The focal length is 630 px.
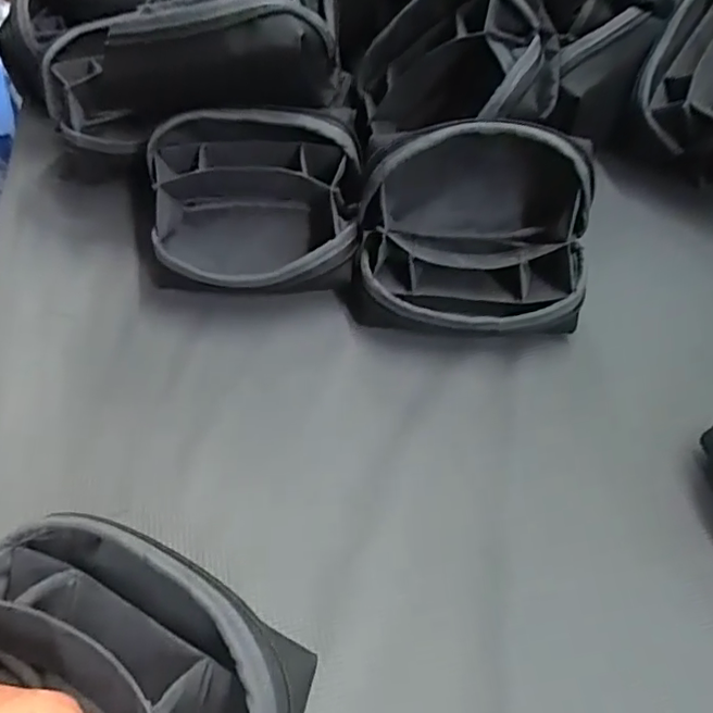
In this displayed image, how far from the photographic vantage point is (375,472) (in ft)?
1.353

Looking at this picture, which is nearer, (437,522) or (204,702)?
(204,702)

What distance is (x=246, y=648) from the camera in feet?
0.811

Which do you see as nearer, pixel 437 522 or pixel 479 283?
pixel 437 522

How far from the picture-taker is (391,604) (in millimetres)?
361

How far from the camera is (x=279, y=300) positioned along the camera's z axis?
52.0 cm

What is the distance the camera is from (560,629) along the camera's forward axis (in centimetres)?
34.5

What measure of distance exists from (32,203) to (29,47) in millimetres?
199

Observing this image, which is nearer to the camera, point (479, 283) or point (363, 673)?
point (363, 673)

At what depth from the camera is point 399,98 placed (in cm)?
56.8

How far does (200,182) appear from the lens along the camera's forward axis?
1.685ft

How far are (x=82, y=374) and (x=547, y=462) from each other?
0.344m

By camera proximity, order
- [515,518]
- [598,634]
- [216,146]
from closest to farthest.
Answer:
[598,634] → [515,518] → [216,146]

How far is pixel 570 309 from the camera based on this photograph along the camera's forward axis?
0.449 m

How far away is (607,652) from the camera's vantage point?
33.5 cm

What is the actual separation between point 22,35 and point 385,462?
639mm

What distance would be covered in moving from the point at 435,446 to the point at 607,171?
35.0cm

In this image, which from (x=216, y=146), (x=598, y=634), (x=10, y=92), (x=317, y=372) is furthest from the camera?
(x=10, y=92)

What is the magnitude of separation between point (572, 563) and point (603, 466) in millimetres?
68

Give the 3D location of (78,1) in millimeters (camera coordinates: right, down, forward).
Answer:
(-301, -384, 686)

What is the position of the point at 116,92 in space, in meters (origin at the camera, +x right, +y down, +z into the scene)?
(-0.235, -0.258, 0.619)

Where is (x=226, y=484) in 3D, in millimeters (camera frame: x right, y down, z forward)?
(-85, 83, 412)

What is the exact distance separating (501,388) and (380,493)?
119 millimetres
